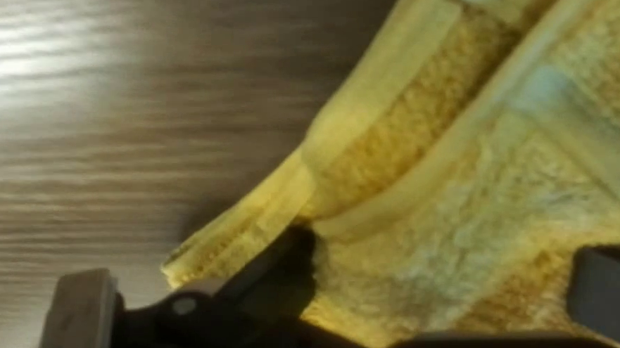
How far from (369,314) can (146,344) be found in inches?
2.69

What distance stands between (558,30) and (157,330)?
97 millimetres

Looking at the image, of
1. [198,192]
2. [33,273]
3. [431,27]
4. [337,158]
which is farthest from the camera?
[33,273]

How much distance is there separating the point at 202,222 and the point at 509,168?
0.290ft

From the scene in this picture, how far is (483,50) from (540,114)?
0.019m

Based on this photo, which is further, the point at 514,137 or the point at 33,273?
the point at 33,273

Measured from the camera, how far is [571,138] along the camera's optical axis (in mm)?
111

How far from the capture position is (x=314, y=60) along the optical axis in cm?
11.9

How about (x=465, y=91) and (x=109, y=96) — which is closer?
(x=465, y=91)

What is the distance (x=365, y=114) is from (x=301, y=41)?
0.073 ft

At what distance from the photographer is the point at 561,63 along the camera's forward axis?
0.337 feet

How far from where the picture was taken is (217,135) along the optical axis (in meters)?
0.138

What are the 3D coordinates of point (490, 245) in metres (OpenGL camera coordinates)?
(0.046, -0.018, -0.128)

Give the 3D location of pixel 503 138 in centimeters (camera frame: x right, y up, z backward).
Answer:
(4.4, 0.8, -11.4)

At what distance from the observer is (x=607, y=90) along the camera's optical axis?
0.103m

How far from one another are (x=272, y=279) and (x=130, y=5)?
0.071 metres

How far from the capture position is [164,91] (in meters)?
0.134

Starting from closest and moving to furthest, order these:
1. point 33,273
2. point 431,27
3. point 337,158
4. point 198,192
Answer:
1. point 431,27
2. point 337,158
3. point 198,192
4. point 33,273

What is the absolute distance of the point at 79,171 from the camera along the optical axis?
156mm

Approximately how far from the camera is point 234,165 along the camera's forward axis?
0.465 ft

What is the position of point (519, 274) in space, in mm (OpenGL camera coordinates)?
(55, -26, -133)

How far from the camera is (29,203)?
0.168m

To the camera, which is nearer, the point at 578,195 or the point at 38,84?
the point at 578,195
